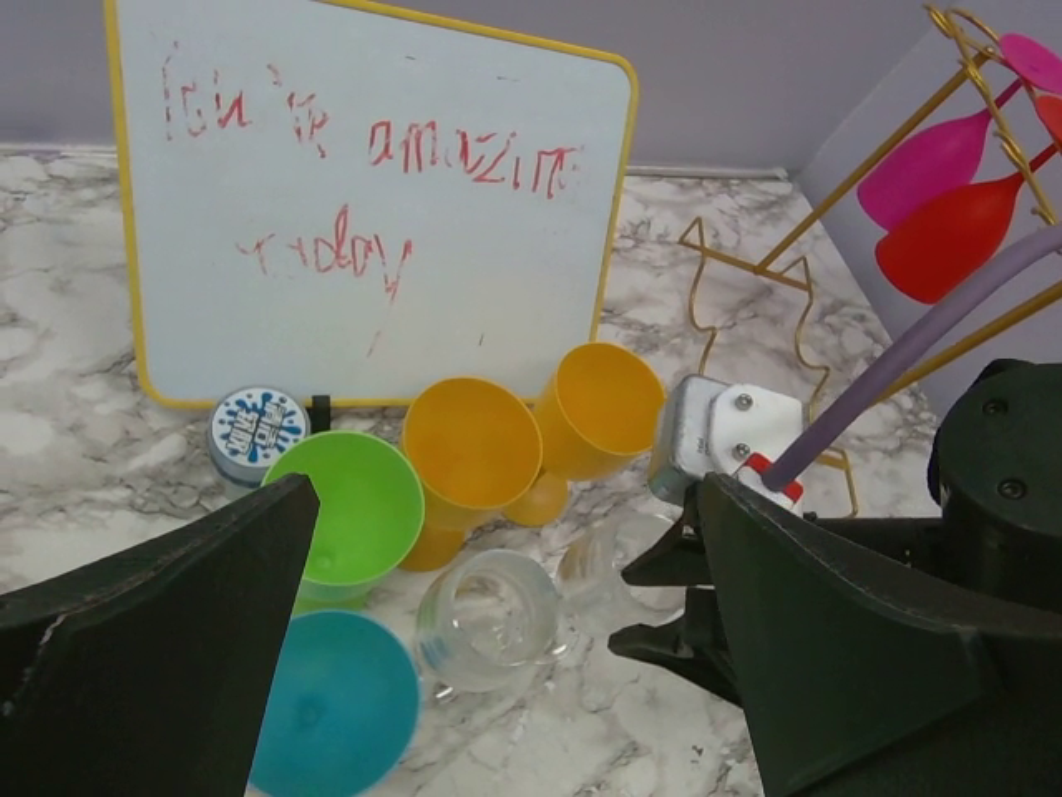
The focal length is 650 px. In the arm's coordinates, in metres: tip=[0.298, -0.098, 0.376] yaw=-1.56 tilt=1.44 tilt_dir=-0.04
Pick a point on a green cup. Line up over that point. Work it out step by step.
Green cup: pixel (370, 518)
Where the gripper would land: (366, 662)
Offset right in the image ≈ -0.004 m
Offset up in the image ≈ 0.090 m
Image right, in the arm's axes = (cos(yaw), sin(yaw)) = (cos(-1.56), sin(-1.56)) = (0.011, -1.000)
Image up, in the arm's axes = (-sin(yaw), cos(yaw)) = (1.000, 0.011)
Move = offset right × image right + offset up × image up = -0.004 × (0.011, -1.000) + 0.090 × (1.000, 0.011) = (0.090, 0.005) m
Target = tip + move = (0.298, -0.098) + (0.090, 0.005) = (0.388, -0.093) m
Distance to move = √(0.090² + 0.005²) = 0.090 m
Lined up to begin with (within 0.02 m)? 0.090 ≥ 0.02, so no
